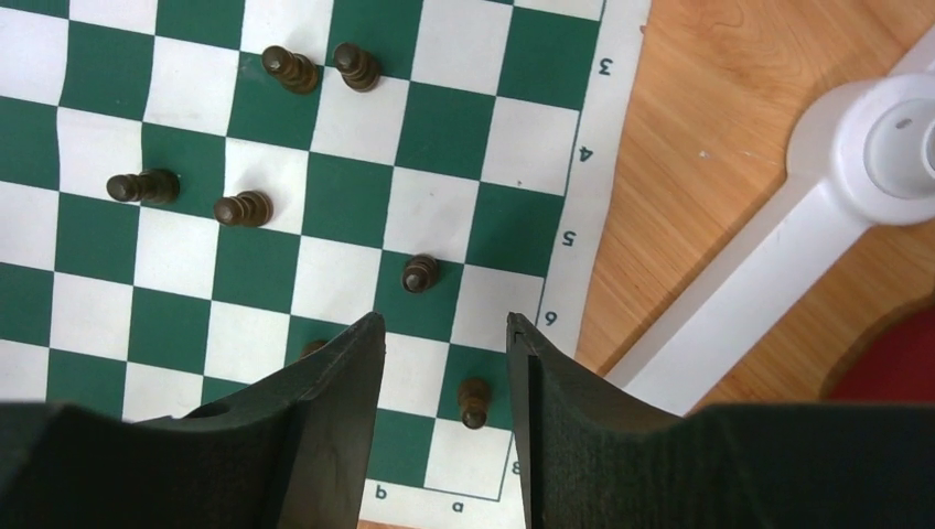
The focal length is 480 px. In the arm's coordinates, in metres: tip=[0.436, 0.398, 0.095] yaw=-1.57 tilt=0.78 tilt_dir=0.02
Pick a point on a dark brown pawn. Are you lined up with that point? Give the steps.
Dark brown pawn: at (150, 186)
Going straight down, the gripper lands at: (453, 293)
Offset right in the picture ≈ -0.125 m
Offset up in the picture ≈ 0.046 m
Picture right, in the arm's axes = (cos(yaw), sin(yaw)) = (cos(-1.57), sin(-1.57)) = (0.001, -1.000)
Picture up, in the arm's axes = (-sin(yaw), cos(yaw)) = (1.000, 0.001)
Move = offset right × picture right + offset up × picture up = -0.125 × (0.001, -1.000) + 0.046 × (1.000, 0.001) = (0.046, 0.125) m
Goal = tip + move = (0.436, 0.398) + (0.046, 0.125) = (0.482, 0.523) m
Distance to move = √(0.046² + 0.125²) = 0.133 m
Lined up (within 0.02 m)? 0.133 ≥ 0.02, so no
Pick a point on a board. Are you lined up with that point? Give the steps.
Board: at (449, 165)
Going straight down, the gripper lands at: (453, 293)
Offset right in the picture ≈ -0.002 m
Offset up in the picture ≈ 0.056 m
Picture right, in the arm's axes = (cos(yaw), sin(yaw)) = (cos(-1.57), sin(-1.57)) = (0.001, -1.000)
Picture up, in the arm's axes = (-sin(yaw), cos(yaw)) = (1.000, 0.001)
Move = offset right × picture right + offset up × picture up = -0.002 × (0.001, -1.000) + 0.056 × (1.000, 0.001) = (0.056, 0.002) m
Goal = tip + move = (0.436, 0.398) + (0.056, 0.002) = (0.492, 0.400) m
Distance to move = √(0.056² + 0.002²) = 0.056 m
Lined up (within 0.02 m)? 0.056 ≥ 0.02, so no
